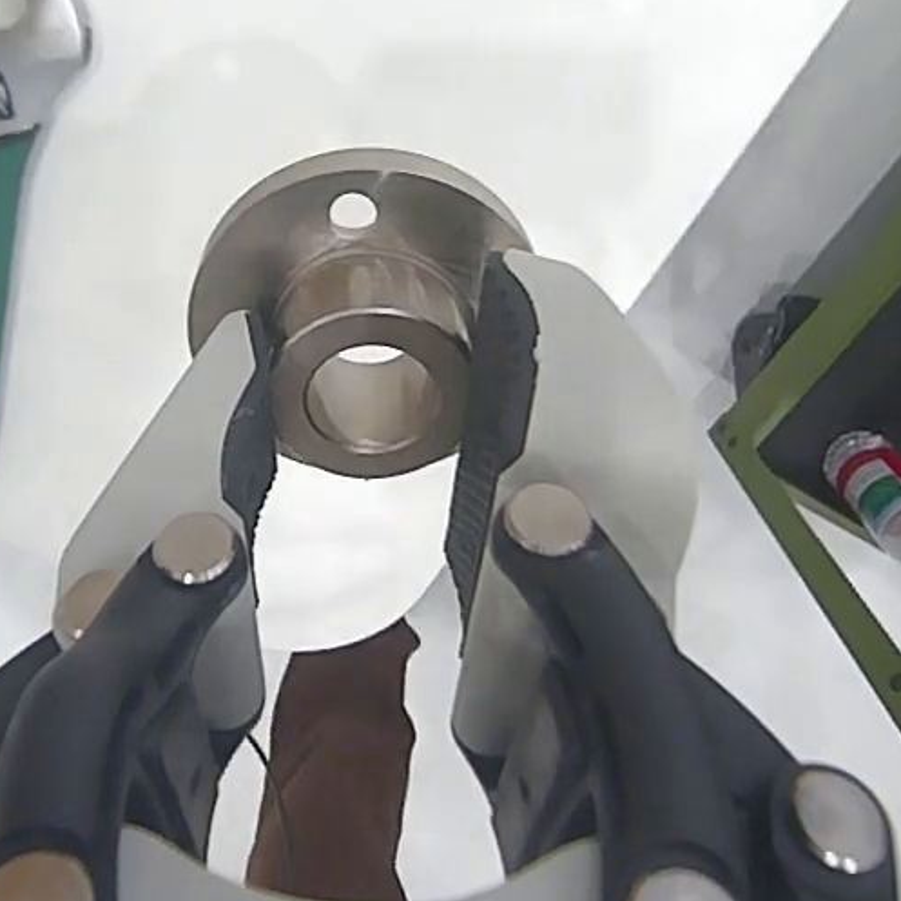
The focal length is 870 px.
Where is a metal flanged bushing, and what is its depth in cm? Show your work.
Position in the image: (359, 256)
Endpoints: (292, 458), (400, 152)
Size in the image = sqrt((400 - 292)^2 + (458 - 152)^2) = 324 px
Actual size: about 4.8 cm
Depth = focal length * actual size / size in the image = 870 * 4.8 / 324 = 12.9 cm
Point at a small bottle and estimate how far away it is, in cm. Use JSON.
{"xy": [898, 508], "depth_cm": 72.2}
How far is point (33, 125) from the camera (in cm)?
21.6
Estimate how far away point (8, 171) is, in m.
0.220
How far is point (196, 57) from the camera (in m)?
0.212
